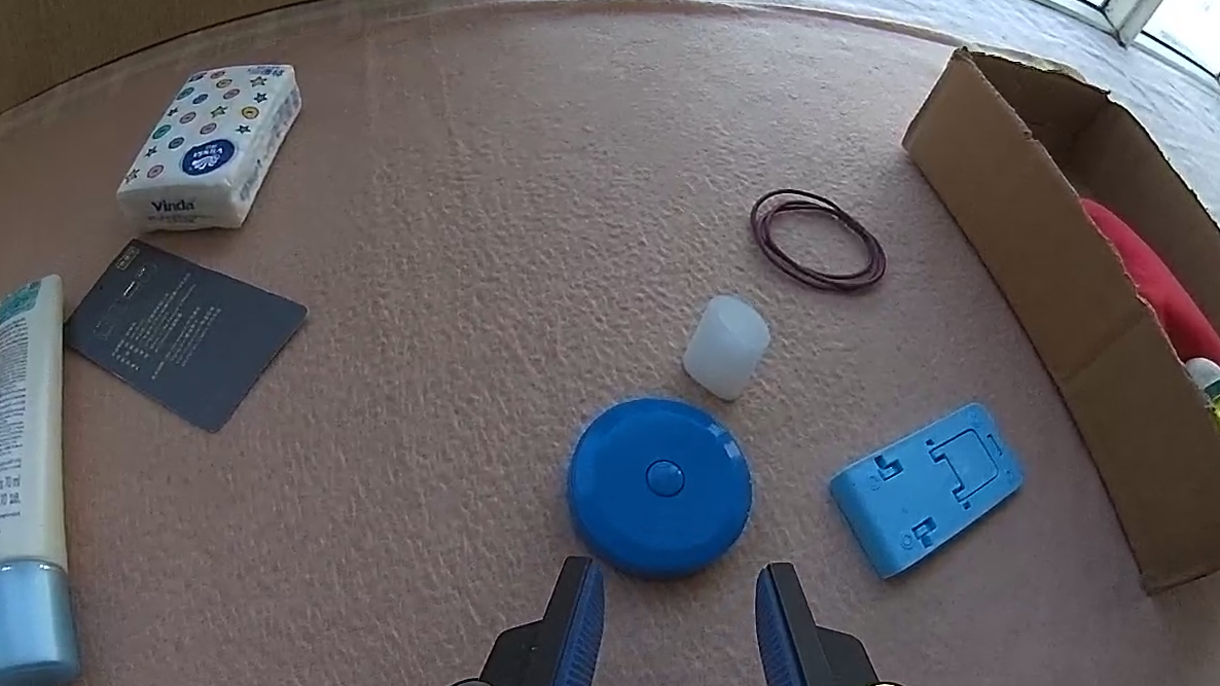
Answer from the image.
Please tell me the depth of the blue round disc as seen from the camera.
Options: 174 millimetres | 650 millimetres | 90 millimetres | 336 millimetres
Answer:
174 millimetres
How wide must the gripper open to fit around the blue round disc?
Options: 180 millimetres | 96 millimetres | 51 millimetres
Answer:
51 millimetres
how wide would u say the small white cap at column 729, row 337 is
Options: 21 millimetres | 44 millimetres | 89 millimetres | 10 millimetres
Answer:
21 millimetres
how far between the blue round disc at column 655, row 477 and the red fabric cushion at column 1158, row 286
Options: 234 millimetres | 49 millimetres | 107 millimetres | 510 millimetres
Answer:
234 millimetres
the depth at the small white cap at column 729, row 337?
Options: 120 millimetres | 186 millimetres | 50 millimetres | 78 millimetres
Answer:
186 millimetres
